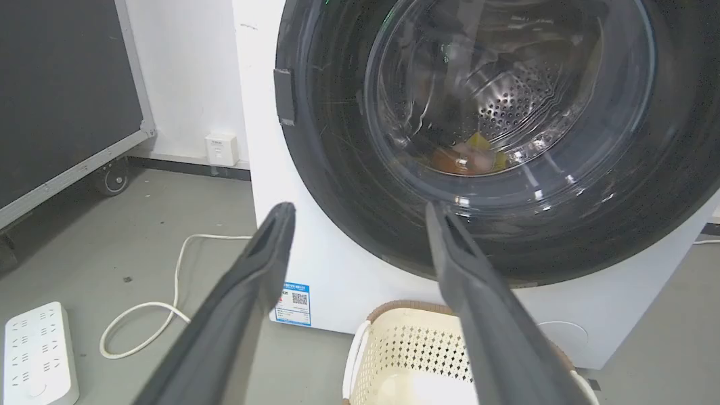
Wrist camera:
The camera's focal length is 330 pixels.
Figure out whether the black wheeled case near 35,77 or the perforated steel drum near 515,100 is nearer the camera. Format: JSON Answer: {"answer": "perforated steel drum"}
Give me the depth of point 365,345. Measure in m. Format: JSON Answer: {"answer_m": 0.483}
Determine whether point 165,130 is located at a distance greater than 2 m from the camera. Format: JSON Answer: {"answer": false}
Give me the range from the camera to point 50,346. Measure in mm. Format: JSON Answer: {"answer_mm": 577}
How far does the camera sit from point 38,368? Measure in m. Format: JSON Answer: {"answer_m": 0.541}
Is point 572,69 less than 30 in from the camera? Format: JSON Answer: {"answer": true}
